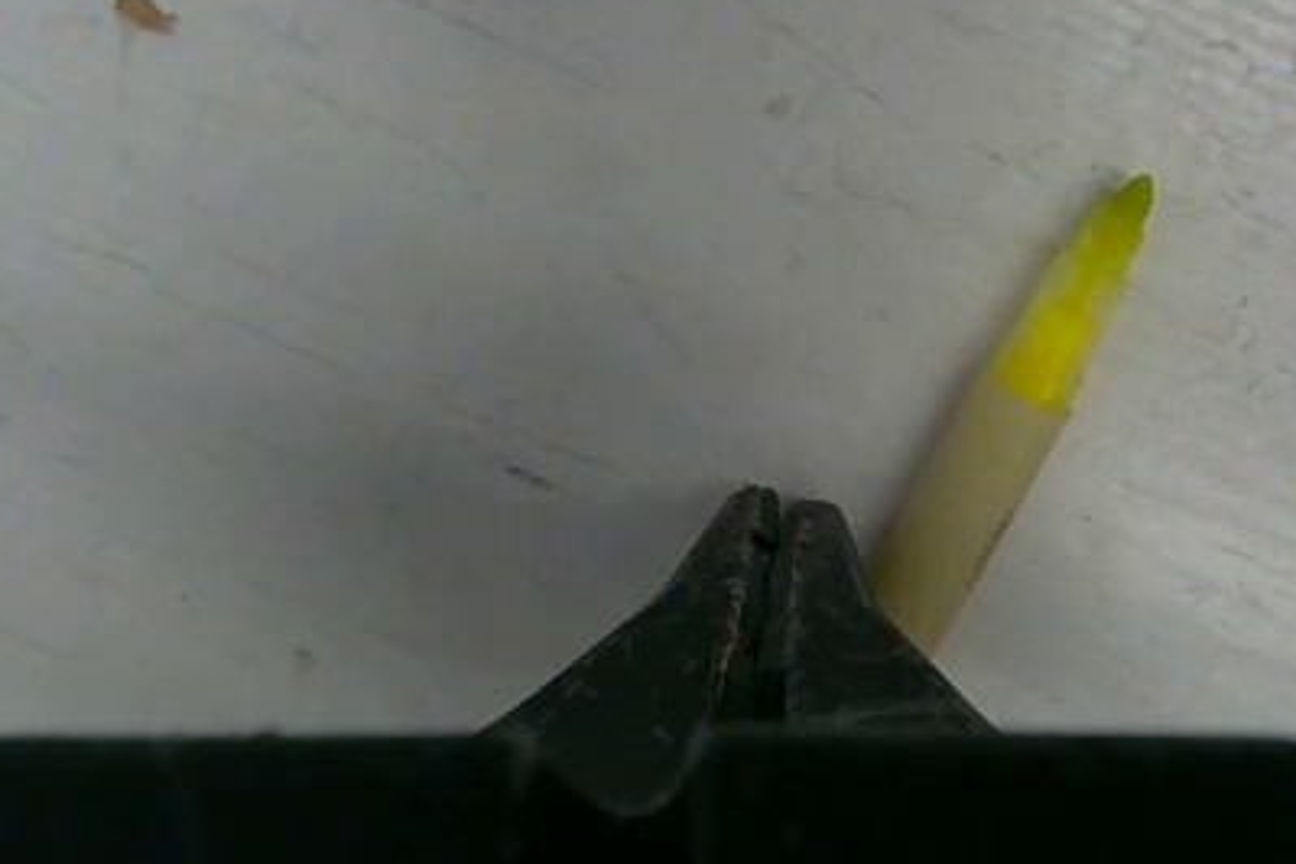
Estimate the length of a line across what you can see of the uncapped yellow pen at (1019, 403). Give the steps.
True size ~ 1.2 cm
Edge pixels: (972, 376), (1065, 429)
Size in the image = sqrt((1065 - 972)**2 + (429 - 376)**2) = 107 px
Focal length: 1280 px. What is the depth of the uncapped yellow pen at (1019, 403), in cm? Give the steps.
Distance = focal length * true size / size in the image = 1280 * 1.2 / 107 = 14.4 cm
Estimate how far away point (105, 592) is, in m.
0.161
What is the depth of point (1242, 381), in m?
0.143
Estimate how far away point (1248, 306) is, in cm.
14.1
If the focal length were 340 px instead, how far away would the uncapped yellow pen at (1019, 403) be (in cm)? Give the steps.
Distance = focal length * true size / size in the image = 340 * 1.2 / 107 = 3.8 cm
